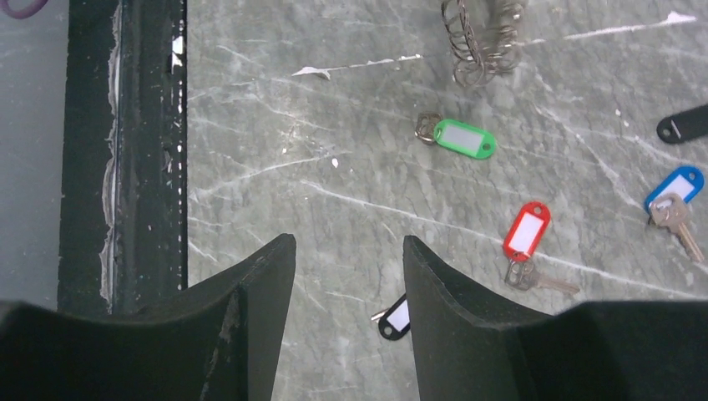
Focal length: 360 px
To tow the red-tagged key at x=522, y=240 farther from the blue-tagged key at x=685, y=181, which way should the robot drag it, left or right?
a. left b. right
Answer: a
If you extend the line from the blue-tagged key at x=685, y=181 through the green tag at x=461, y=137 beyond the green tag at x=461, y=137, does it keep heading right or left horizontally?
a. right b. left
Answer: b
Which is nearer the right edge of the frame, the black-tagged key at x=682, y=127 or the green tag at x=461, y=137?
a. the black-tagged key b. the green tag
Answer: a
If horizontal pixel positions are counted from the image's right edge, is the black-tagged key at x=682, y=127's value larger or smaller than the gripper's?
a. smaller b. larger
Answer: a
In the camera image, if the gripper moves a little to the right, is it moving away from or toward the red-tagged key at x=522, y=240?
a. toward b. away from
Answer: a
